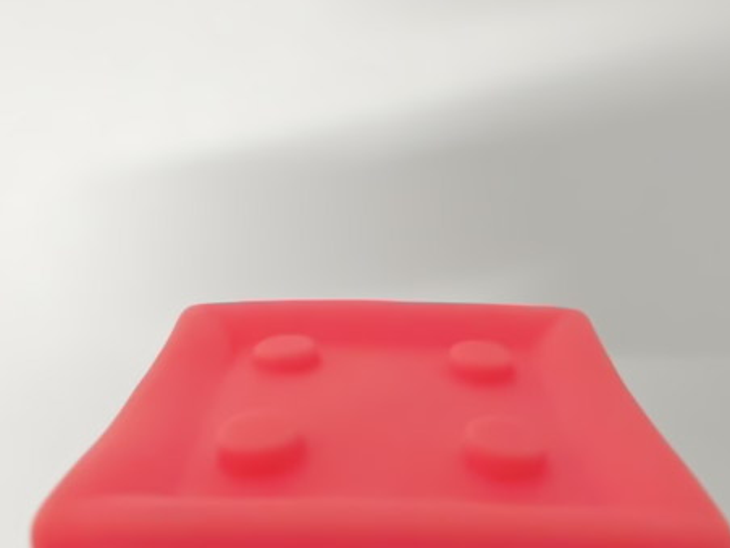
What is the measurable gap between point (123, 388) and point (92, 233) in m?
0.039

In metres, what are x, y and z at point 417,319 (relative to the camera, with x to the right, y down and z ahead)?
(0.007, 0.006, 0.105)

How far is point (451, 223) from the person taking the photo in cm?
19.0

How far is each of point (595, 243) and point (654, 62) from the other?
1.64 inches

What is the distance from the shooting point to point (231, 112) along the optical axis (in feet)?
0.611

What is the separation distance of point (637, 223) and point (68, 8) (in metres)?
0.135

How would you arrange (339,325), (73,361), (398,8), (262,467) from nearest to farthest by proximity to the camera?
1. (262,467)
2. (339,325)
3. (398,8)
4. (73,361)

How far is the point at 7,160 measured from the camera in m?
0.191

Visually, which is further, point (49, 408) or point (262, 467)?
point (49, 408)

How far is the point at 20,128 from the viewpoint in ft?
0.621

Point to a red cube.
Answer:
[380, 484]

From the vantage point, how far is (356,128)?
0.610 ft

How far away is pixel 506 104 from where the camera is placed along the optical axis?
0.601ft

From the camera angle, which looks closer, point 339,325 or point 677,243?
point 339,325

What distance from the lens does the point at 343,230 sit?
19.2 centimetres

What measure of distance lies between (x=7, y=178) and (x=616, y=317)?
0.145 metres

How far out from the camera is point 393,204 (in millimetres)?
190

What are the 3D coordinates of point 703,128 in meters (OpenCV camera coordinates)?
(0.076, -0.033, 0.183)
